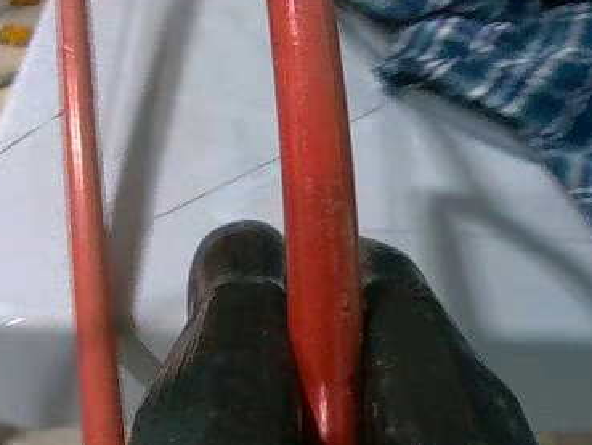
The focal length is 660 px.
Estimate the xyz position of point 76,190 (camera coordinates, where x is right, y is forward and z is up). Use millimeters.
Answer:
(-53, 153, 8)

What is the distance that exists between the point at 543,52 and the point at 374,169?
0.068 m

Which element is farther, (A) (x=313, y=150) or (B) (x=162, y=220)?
(B) (x=162, y=220)

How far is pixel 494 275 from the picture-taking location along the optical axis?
0.553 ft

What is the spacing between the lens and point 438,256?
0.556 ft

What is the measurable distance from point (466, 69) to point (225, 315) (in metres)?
0.172

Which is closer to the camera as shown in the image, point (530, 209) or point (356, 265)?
point (356, 265)

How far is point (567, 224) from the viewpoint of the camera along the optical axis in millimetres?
190

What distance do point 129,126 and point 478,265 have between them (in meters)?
0.104

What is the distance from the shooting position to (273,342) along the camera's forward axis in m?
0.065

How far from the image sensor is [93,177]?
0.515 feet

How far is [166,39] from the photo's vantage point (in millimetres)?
226

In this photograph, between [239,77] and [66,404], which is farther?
[239,77]

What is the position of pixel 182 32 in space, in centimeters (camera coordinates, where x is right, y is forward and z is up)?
(-4.1, 23.1, 6.8)

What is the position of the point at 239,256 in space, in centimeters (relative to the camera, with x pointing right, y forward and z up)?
(-0.8, 8.6, -0.4)

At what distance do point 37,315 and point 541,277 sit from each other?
0.124 metres

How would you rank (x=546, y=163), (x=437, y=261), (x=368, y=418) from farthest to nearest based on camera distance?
(x=546, y=163) → (x=437, y=261) → (x=368, y=418)

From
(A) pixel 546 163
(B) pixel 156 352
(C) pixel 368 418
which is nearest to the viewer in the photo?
(C) pixel 368 418

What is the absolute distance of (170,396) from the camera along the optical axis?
0.060 m

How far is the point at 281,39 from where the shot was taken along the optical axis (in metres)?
0.079

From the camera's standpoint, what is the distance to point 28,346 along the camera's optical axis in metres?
0.140

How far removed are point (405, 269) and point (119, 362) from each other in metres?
0.082

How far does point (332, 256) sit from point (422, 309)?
0.012 metres
